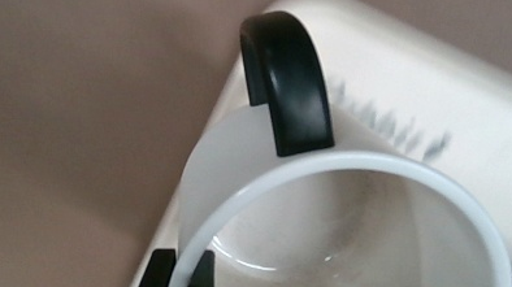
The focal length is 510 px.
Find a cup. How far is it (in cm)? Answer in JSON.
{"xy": [328, 227], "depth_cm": 20.3}
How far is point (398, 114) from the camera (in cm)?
25.3
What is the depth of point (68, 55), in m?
0.262
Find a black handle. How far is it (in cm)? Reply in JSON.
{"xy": [283, 75], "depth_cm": 12.9}
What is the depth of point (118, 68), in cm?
26.1
